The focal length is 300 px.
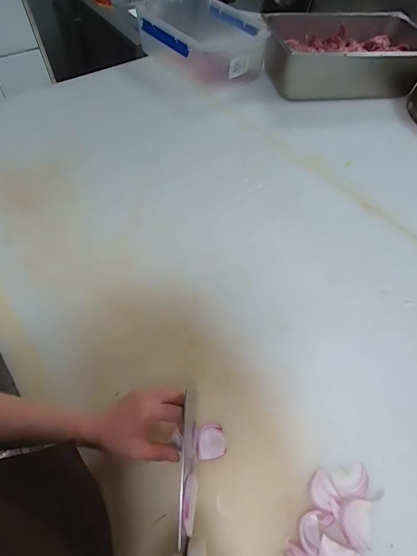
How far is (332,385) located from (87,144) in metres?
1.113

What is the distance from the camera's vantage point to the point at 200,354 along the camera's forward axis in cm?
52.2

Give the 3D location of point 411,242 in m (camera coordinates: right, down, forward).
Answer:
(0.441, -0.078, 0.648)

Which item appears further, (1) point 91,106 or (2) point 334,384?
(1) point 91,106

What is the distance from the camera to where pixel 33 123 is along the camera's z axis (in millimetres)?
930

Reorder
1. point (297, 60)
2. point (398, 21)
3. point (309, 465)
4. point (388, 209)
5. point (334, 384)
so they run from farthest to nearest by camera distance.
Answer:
point (398, 21) → point (297, 60) → point (388, 209) → point (334, 384) → point (309, 465)

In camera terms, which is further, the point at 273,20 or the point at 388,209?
the point at 273,20

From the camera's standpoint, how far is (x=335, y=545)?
38.9 centimetres

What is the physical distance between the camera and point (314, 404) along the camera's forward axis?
19.01 inches

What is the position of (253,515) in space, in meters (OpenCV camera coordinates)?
(0.062, 0.319, 0.420)

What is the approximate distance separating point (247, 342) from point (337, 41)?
3.747 ft

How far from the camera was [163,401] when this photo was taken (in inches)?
15.62

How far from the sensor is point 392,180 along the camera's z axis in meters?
0.741

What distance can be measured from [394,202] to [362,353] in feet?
1.310

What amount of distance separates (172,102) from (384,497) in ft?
3.758

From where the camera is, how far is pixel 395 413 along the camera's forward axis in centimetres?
47.2

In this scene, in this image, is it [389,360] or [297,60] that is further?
[297,60]

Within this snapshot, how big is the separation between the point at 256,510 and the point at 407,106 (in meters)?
1.184

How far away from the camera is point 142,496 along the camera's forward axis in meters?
0.400

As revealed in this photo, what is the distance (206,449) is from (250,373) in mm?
132

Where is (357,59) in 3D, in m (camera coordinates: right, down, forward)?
(0.434, -0.636, 0.848)

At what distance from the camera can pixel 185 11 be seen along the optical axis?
1048 millimetres

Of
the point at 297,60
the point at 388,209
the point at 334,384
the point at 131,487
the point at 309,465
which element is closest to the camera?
the point at 131,487
